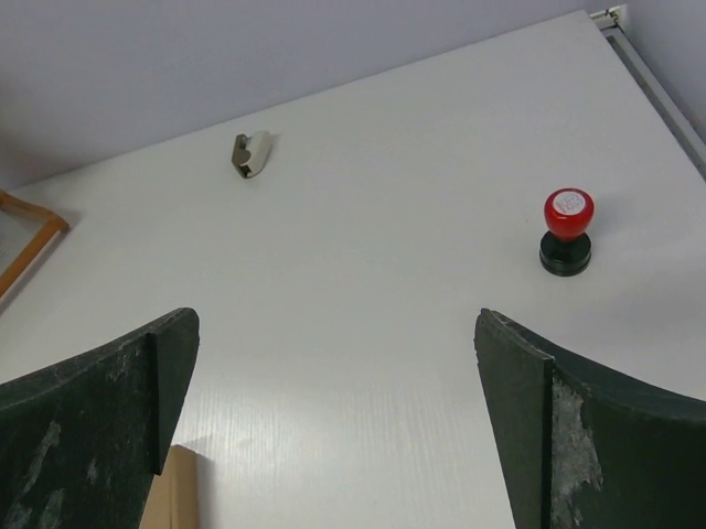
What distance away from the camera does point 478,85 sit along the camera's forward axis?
0.582 m

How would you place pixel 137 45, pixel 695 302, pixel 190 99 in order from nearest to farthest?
1. pixel 695 302
2. pixel 137 45
3. pixel 190 99

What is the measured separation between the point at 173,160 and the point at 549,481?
2.230ft

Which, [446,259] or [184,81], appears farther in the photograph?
[184,81]

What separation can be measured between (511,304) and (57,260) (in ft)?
1.871

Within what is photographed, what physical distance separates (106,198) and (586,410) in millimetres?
720

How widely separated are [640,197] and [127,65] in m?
0.616

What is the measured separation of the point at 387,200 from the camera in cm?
52.2

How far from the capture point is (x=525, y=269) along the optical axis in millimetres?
428

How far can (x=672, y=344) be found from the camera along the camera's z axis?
35.9 centimetres

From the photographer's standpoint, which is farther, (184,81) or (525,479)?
(184,81)

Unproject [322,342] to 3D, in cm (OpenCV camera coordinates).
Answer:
(-2.8, 7.2, 44.7)

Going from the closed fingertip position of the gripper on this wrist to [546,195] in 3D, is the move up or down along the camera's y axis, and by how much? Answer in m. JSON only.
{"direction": "up", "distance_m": 0.085}

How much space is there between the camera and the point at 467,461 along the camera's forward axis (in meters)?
0.355

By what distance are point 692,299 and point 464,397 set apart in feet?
0.639

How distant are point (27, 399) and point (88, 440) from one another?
1.6 cm

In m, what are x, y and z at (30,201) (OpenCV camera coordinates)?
(-0.497, -0.098, 0.730)

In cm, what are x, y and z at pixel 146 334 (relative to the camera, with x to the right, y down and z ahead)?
(-5.3, 1.8, 12.2)

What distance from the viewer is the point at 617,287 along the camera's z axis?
1.297 ft

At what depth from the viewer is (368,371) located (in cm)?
41.8

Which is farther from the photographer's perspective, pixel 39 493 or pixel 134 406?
pixel 134 406

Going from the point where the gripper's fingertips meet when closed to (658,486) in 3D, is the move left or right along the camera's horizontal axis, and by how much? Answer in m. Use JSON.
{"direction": "right", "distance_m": 0.046}

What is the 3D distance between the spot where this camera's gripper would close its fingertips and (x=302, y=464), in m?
0.283

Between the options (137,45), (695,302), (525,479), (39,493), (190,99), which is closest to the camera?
(39,493)

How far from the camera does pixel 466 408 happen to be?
37.7cm

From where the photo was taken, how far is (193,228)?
23.06 inches

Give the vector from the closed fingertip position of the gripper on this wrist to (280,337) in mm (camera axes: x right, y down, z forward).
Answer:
(-65, 53, 314)
